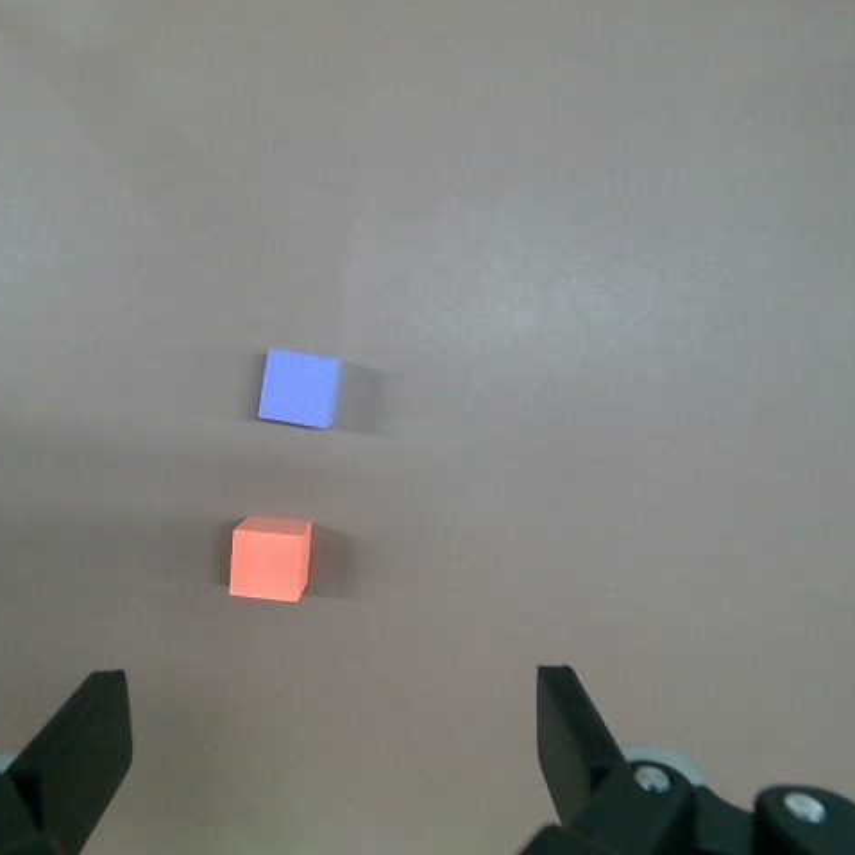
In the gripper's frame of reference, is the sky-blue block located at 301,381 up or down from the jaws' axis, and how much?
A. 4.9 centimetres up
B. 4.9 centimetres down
A
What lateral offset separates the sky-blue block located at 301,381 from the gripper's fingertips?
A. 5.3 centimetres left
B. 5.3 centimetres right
A
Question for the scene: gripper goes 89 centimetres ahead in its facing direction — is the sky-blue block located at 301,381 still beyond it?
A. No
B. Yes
A
